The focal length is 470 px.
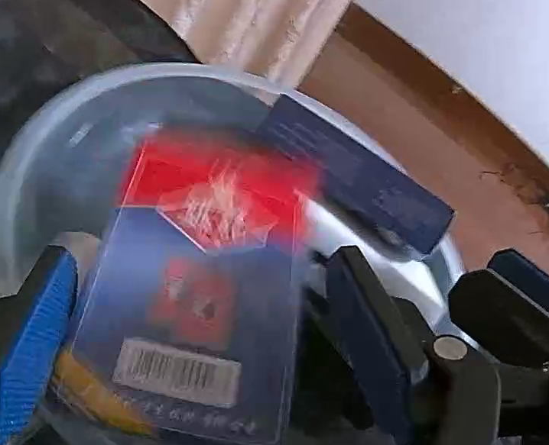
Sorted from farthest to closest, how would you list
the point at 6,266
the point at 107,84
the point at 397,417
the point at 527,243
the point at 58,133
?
the point at 527,243
the point at 107,84
the point at 58,133
the point at 6,266
the point at 397,417

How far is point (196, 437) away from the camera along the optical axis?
107mm

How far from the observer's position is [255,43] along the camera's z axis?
4.150ft

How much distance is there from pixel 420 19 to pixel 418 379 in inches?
98.74

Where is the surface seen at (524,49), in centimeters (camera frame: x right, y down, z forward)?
(133.5, -80.7, 207.0)

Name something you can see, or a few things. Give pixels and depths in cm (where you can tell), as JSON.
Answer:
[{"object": "blurred playing-card box", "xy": [199, 309], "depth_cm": 11.0}, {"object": "clear plastic bowl", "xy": [24, 187]}]

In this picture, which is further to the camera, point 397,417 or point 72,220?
point 72,220

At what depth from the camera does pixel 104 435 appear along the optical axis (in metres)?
0.119

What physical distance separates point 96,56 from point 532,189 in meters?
2.665

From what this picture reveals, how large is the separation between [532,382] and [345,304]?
48mm

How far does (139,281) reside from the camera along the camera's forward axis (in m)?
0.106

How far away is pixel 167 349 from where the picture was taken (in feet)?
0.356

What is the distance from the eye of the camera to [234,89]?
252 millimetres

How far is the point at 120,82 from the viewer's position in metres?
0.206

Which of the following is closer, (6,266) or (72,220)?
(6,266)

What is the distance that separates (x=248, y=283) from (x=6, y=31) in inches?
9.02

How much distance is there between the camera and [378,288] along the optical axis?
10.3 centimetres

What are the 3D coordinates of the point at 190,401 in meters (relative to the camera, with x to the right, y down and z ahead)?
(-0.019, 0.044, 0.107)
